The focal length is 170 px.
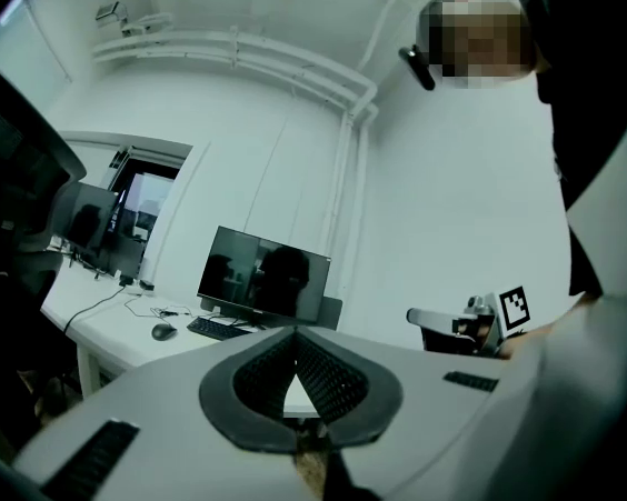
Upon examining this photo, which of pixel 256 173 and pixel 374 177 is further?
pixel 374 177

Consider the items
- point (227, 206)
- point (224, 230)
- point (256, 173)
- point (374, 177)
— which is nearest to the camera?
point (224, 230)

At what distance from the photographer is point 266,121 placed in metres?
1.168

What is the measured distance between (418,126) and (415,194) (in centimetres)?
69.9

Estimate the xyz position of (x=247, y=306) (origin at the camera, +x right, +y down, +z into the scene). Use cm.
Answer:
(-31.3, 26.9, 74.1)

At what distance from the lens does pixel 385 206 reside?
4.486 feet

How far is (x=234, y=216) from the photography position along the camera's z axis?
3.247 ft

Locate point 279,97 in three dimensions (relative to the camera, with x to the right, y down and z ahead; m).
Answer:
(-0.293, -1.490, 1.261)

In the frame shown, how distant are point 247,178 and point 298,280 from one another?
0.788m

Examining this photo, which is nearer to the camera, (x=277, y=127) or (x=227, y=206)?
(x=227, y=206)

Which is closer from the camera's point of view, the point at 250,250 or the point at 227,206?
the point at 250,250

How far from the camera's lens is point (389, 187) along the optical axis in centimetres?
136.2

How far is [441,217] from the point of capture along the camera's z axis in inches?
34.64

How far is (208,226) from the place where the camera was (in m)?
0.918

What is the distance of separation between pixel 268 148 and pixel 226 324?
1.233 m

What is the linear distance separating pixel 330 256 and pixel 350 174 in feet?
2.467

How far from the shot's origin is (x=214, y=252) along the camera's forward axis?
0.724 m

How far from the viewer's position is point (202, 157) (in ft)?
3.098

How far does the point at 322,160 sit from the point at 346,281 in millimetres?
996

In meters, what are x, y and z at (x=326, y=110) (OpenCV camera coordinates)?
(0.162, -1.451, 1.446)

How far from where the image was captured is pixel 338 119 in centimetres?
148.6

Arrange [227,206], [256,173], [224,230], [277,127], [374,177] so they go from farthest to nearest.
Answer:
1. [374,177]
2. [277,127]
3. [256,173]
4. [227,206]
5. [224,230]

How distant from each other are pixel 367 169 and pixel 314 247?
3.148 feet
